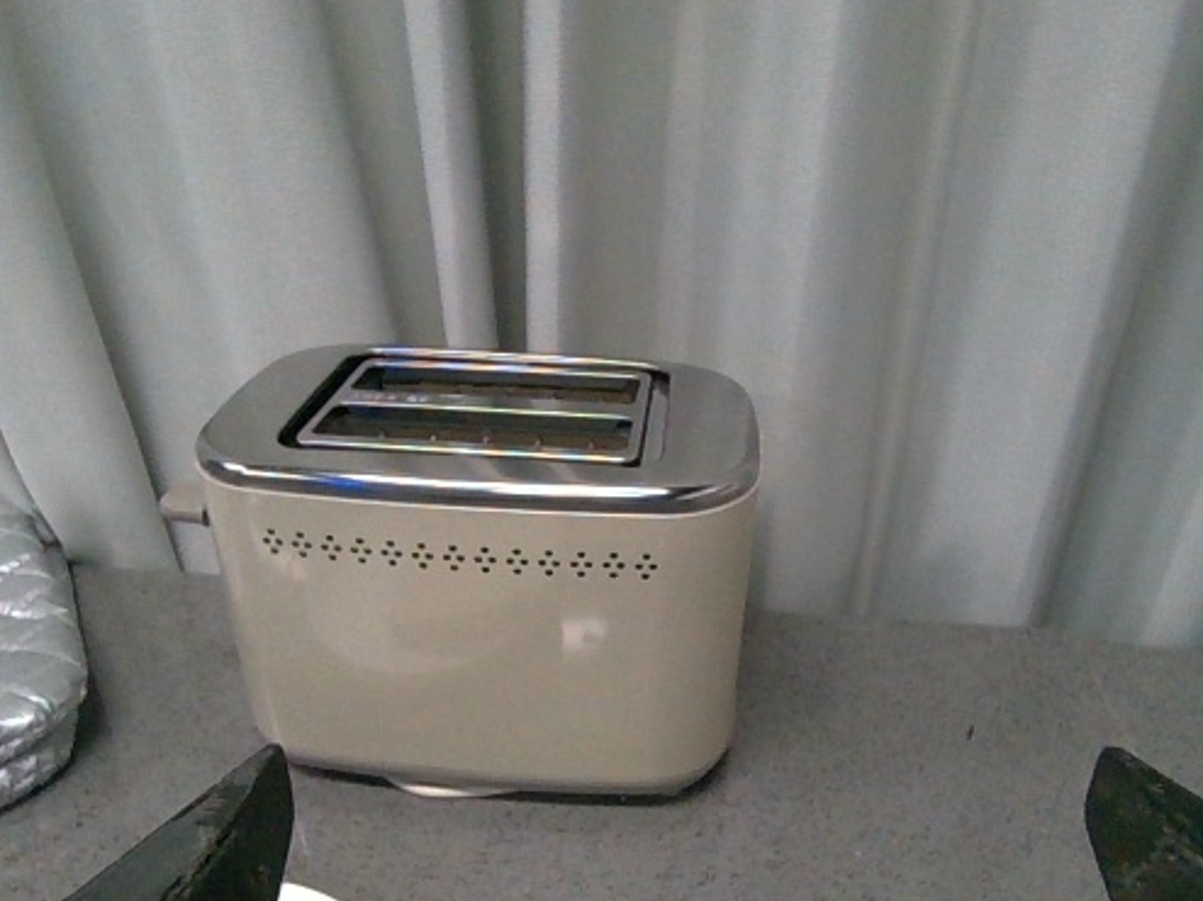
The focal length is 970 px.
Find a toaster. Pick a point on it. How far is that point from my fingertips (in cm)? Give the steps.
Where the fingertips would meet: pixel (666, 773), depth: about 10.0 cm
Toaster: pixel (483, 553), depth: about 40.2 cm
Forward = object depth - fingertip depth = 40.2 - 10.0 = 30.2 cm
Right of the fingertips: about -5.2 cm
Down from the fingertips: about -2.3 cm
Distance = sqrt(forward^2 + right^2 + down^2) = sqrt(30.2^2 + (-5.2)^2 + (-2.3)^2) = 30.7 cm
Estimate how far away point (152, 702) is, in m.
0.555
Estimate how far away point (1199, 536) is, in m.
0.579
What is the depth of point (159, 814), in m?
0.481
